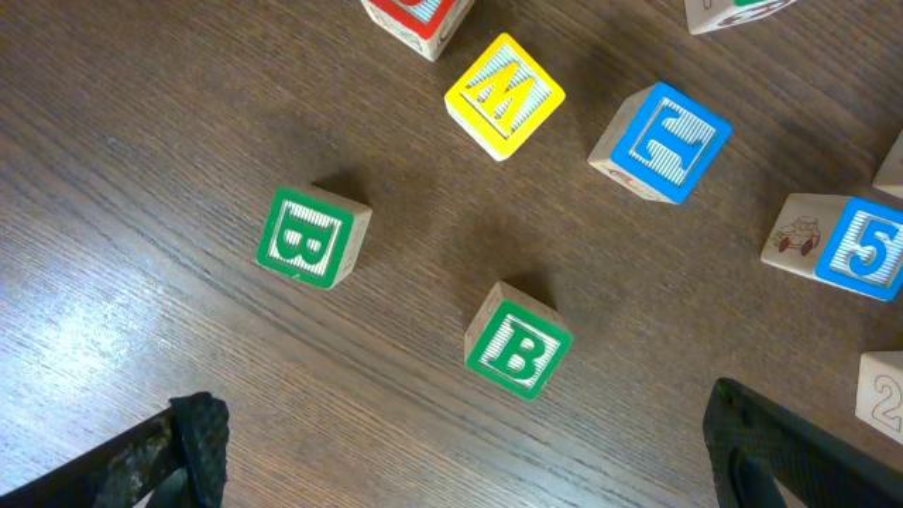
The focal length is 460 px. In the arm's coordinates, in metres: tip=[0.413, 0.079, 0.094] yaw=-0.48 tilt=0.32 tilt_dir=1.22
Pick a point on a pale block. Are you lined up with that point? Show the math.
Pale block: pixel (879, 394)
Spot straight below the gripper: (459, 300)
Gap right in the image ≈ 0.173 m
Gap up in the image ≈ -0.033 m
Image right, in the arm's axes = (cos(yaw), sin(yaw)) = (cos(-0.48), sin(-0.48)) = (0.887, -0.462)
Image up, in the arm's axes = (-sin(yaw), cos(yaw)) = (0.462, 0.887)
Move = gap right × image right + gap up × image up = 0.173 × (0.887, -0.462) + (-0.033) × (0.462, 0.887) = (0.138, -0.109) m
Goal = tip + move = (0.413, 0.079) + (0.138, -0.109) = (0.551, -0.030) m
Length of the move = √(0.138² + (-0.109)²) = 0.176 m
Lined up (within 0.02 m)? 0.176 ≥ 0.02, so no
